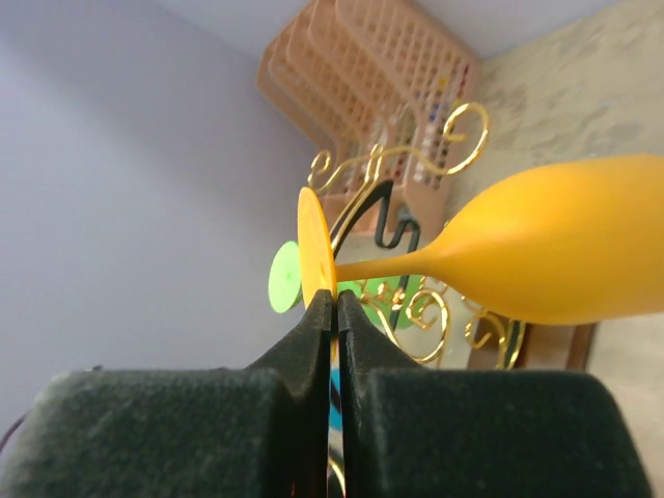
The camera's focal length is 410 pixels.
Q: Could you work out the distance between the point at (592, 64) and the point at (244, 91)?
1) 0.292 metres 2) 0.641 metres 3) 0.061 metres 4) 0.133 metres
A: 2
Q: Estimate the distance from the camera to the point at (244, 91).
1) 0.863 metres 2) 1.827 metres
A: 1
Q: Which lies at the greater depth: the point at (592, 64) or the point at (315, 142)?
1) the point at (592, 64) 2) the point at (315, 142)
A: 2
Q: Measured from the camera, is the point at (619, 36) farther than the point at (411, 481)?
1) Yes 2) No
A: 1
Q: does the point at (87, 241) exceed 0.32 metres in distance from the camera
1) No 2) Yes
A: 2
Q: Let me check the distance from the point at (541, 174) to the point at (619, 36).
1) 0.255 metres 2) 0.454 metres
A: 2
